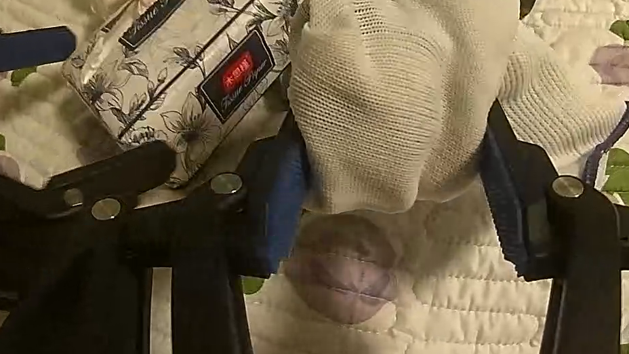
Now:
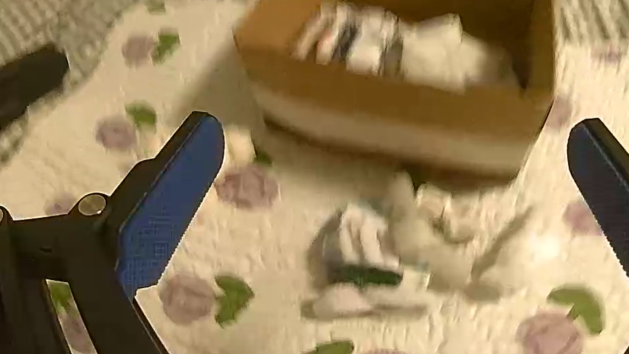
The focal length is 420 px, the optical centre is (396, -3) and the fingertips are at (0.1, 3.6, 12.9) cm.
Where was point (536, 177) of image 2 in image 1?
[557, 15]
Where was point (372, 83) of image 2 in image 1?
out of view
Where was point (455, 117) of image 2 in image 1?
out of view
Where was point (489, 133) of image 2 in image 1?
out of view
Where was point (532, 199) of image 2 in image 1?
[554, 33]
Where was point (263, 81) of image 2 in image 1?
out of view
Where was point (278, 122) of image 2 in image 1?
out of view
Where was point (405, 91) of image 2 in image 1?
out of view
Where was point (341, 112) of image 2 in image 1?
out of view
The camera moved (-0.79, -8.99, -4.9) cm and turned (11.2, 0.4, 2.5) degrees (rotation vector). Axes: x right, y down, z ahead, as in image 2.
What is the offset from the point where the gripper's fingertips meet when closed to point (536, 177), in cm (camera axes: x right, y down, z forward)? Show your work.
In image 1: (557, 15)
Lens distortion: too large to triangulate
Depth ≈ 30.9 cm
Right of the camera ≈ 11.5 cm
Down from the camera ≈ 14.8 cm
From the fingertips = (right, down, depth) - fingertips = (11.5, 14.8, 30.9) - (0.1, 3.6, 12.9) = (11.4, 11.2, 18.0) cm
Is that point where the fingertips would close? no
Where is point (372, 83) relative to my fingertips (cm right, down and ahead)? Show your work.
In image 1: out of view, so can't triangulate
Depth ≈ 25.5 cm
Right of the camera = (x - centre x) * depth / focal length = (372 - 396) * 25.5 / 420 = -1.5 cm
Down from the camera = (y - centre y) * depth / focal length = (83 - (-3)) * 25.5 / 420 = 5.2 cm
From the fingertips = (right, down, depth) - fingertips = (-1.5, 5.2, 25.5) - (0.1, 3.6, 12.9) = (-1.6, 1.6, 12.6) cm
Is that point where the fingertips would close? no
